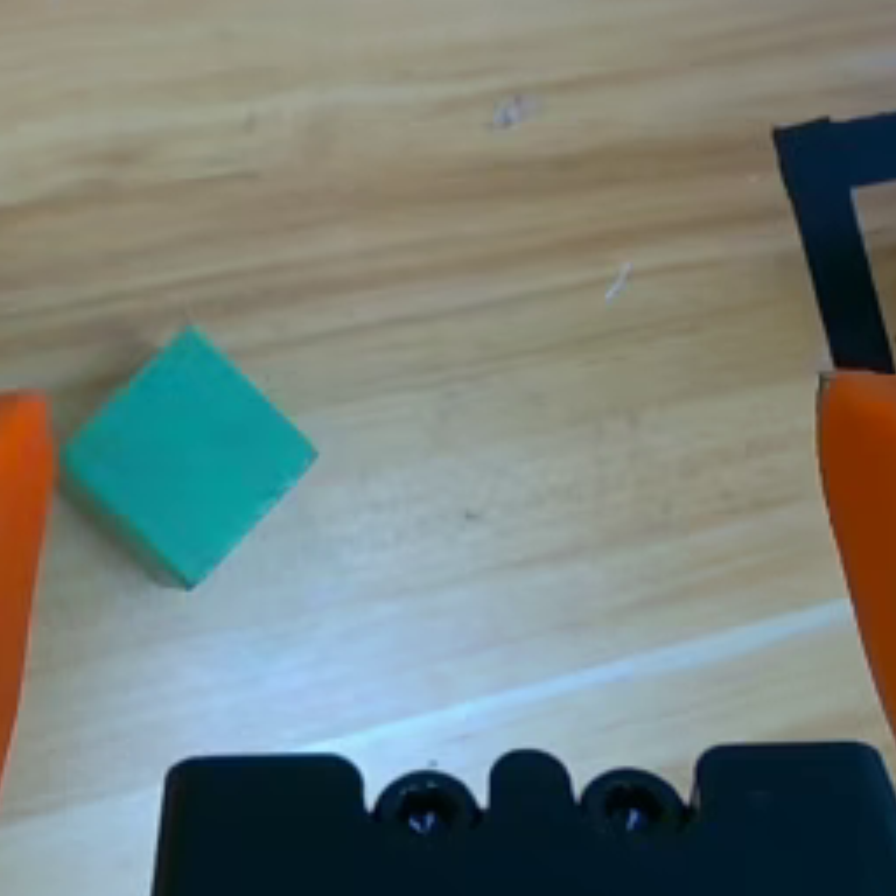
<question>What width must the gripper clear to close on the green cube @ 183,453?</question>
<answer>4.2 cm</answer>
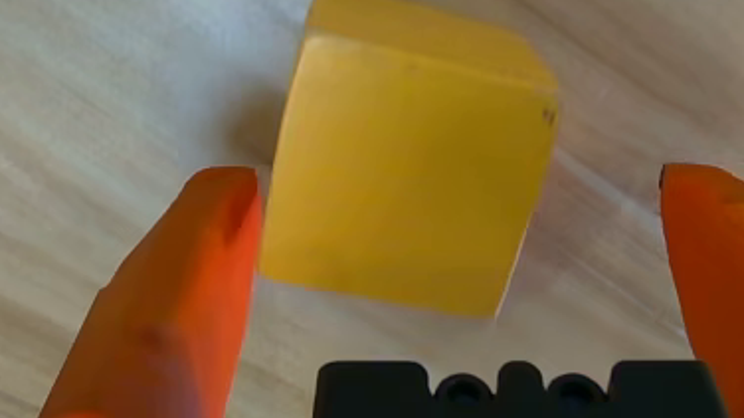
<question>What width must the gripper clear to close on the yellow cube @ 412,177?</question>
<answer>3.9 cm</answer>
